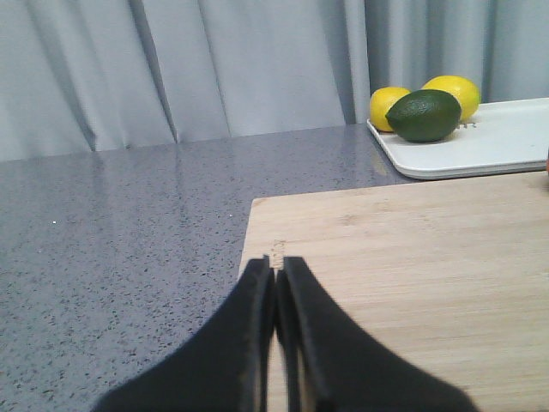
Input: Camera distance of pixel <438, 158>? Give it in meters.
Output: Estimated at 0.473 m.
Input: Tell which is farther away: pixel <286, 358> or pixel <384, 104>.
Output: Pixel <384, 104>, it's more distant.
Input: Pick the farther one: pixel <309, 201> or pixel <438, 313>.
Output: I'd go with pixel <309, 201>.
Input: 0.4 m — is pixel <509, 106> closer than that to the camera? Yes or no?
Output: No.
